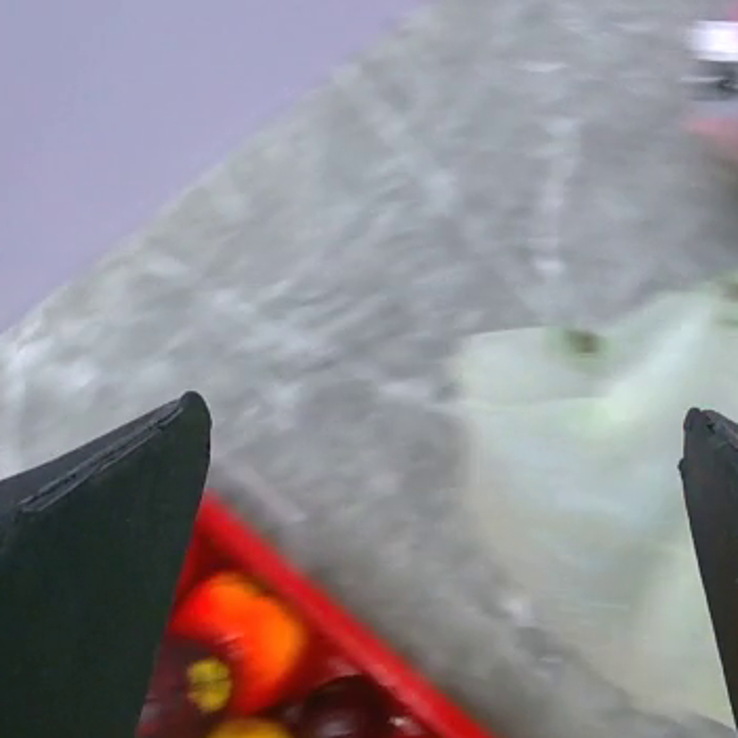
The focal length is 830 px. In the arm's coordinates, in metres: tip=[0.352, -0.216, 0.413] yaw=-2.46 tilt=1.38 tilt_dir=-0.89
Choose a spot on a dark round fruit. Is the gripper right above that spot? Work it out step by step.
Dark round fruit: at (188, 699)
Going straight down, the gripper lands at: (464, 667)
Gap right in the picture ≈ -0.126 m
Gap up in the picture ≈ -0.029 m
Picture right, in the arm's axes = (cos(yaw), sin(yaw)) = (cos(-2.46), sin(-2.46)) = (-0.777, -0.630)
Picture up, in the arm's axes = (-sin(yaw), cos(yaw)) = (0.630, -0.777)
Move = gap right × picture right + gap up × picture up = -0.126 × (-0.777, -0.630) + (-0.029) × (0.630, -0.777) = (0.080, 0.102) m
Target = tip + move = (0.352, -0.216) + (0.080, 0.102) = (0.432, -0.114) m
Length of the move = √(0.080² + 0.102²) = 0.130 m
Lined up (within 0.02 m)? 0.130 ≥ 0.02, so no
